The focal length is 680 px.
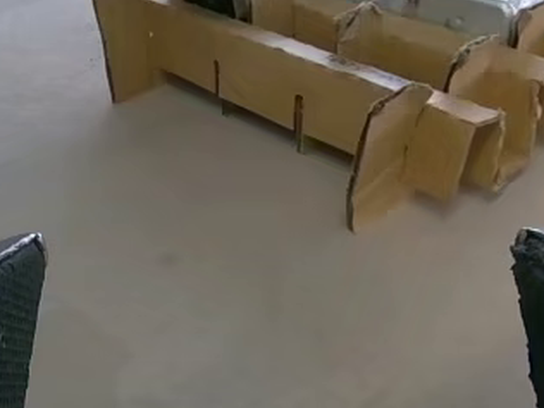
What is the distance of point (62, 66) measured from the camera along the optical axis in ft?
1.057

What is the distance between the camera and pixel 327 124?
0.833 ft

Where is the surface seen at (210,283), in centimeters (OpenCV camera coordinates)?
(-1.8, 2.3, 20.1)

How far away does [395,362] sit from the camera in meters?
0.177

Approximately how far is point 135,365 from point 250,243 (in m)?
0.059

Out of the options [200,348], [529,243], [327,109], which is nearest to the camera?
[529,243]

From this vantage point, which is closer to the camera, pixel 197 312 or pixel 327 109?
pixel 197 312

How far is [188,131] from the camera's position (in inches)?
10.83

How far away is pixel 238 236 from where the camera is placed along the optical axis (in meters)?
0.219

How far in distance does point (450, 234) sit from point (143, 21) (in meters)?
0.160

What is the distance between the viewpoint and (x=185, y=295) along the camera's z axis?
0.648ft

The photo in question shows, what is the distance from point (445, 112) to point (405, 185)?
0.094ft

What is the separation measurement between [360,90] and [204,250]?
78 mm

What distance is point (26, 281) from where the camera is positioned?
9.1 cm

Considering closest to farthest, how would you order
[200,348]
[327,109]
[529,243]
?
[529,243], [200,348], [327,109]

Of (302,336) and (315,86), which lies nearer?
(302,336)

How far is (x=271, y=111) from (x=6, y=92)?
4.96 inches

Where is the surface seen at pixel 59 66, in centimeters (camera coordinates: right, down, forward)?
(-10.3, -6.7, 32.2)

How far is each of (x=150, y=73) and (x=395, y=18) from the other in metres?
0.107

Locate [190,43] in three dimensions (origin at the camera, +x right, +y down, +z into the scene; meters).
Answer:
(-0.035, -0.068, 0.286)

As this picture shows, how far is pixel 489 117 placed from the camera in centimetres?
21.6

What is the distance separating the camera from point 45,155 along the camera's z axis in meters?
0.259

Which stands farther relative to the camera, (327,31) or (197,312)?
(327,31)
